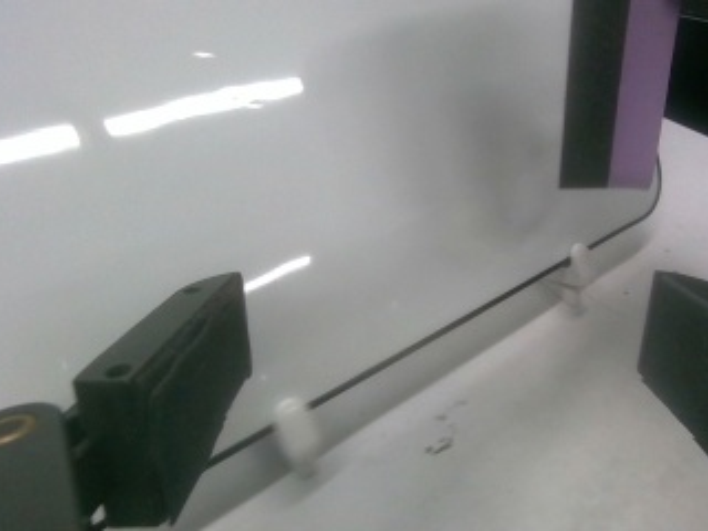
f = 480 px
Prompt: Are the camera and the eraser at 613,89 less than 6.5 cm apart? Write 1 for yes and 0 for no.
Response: 0

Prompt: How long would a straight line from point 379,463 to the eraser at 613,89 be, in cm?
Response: Approx. 15.6 cm.

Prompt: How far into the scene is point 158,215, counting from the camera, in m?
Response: Approx. 0.154 m.

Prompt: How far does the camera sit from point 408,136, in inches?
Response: Approx. 7.8 in.

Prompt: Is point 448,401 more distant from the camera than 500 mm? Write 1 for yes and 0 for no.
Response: 0

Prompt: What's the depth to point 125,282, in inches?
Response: Approx. 5.9 in.

